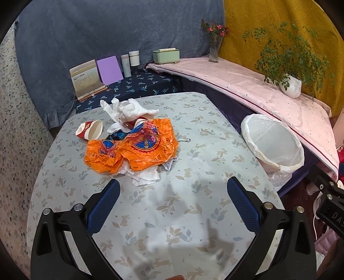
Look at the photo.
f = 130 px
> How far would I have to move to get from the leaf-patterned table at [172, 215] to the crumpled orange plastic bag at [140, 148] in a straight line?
14.7 cm
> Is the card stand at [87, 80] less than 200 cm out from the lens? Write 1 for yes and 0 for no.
1
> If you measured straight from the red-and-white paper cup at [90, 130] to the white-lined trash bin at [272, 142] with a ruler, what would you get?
66.7 cm
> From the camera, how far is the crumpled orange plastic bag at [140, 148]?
26.7 cm
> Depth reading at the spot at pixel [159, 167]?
29.4 cm
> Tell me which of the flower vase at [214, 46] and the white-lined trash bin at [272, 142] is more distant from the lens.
the flower vase
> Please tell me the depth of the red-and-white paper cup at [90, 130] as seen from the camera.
34.2 cm
